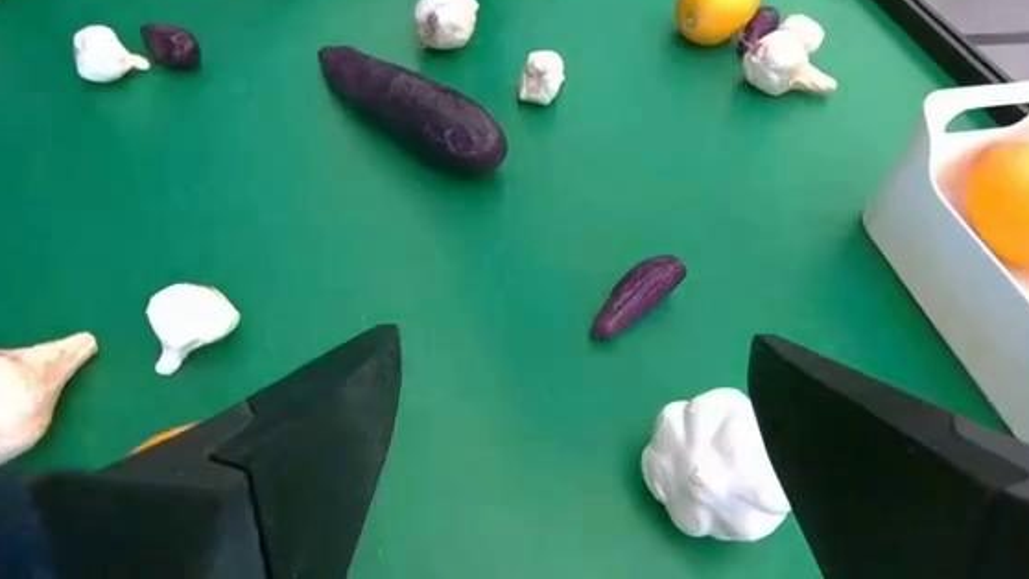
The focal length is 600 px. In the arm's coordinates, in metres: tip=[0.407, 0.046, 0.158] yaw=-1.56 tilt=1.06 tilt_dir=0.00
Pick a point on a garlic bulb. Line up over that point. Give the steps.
Garlic bulb: at (718, 465)
Where the gripper would land: (548, 562)
Offset right in the picture ≈ 0.060 m
Offset up in the picture ≈ 0.022 m
Picture right, in the arm's axes = (cos(yaw), sin(yaw)) = (cos(-1.56), sin(-1.56)) = (0.011, -1.000)
Picture up, in the arm's axes = (-sin(yaw), cos(yaw)) = (1.000, 0.011)
Move = offset right × picture right + offset up × picture up = 0.060 × (0.011, -1.000) + 0.022 × (1.000, 0.011) = (0.023, -0.060) m
New position = tip + move = (0.407, 0.046) + (0.023, -0.060) = (0.430, -0.014) m
Distance to move = √(0.023² + (-0.060)²) = 0.064 m
Lined up already (within 0.02 m)? 0.064 ≥ 0.02, so no
